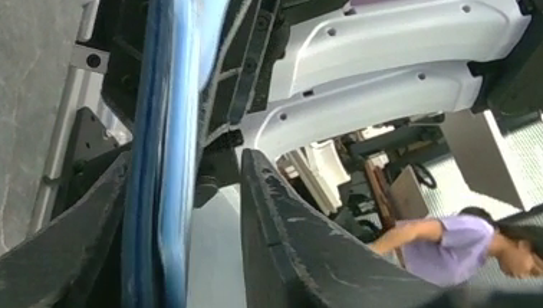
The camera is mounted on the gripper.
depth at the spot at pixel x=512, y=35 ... 43 cm
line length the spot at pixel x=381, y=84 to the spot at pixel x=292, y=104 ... 7 cm
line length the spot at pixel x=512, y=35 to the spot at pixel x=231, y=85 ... 26 cm
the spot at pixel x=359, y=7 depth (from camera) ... 40 cm
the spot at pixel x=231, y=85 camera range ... 26 cm
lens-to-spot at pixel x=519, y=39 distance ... 44 cm
